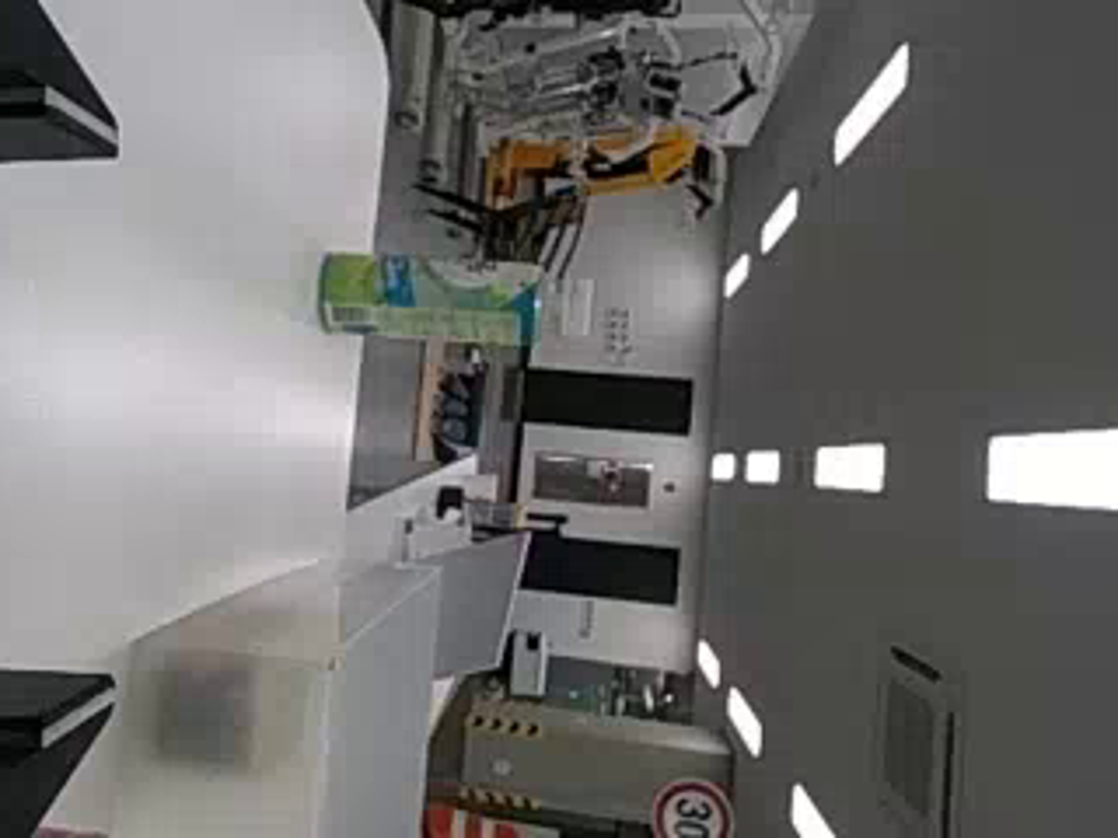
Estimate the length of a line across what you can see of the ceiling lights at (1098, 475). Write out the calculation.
Physical span ≈ 25.7 cm
Endpoints: (1098, 431), (1098, 508)
Span in pixels = 508 - 431 = 77 px
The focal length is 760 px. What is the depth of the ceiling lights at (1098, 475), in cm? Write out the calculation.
Depth = focal length · physical span / span in pixels = 760 · 25.7 / 77 = 253.7 cm
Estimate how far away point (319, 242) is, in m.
0.512
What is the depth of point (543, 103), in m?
3.924
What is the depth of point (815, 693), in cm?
519.0
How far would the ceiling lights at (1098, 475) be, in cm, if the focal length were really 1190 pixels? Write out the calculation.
Depth = focal length · physical span / span in pixels = 1190 · 25.7 / 77 = 397.2 cm
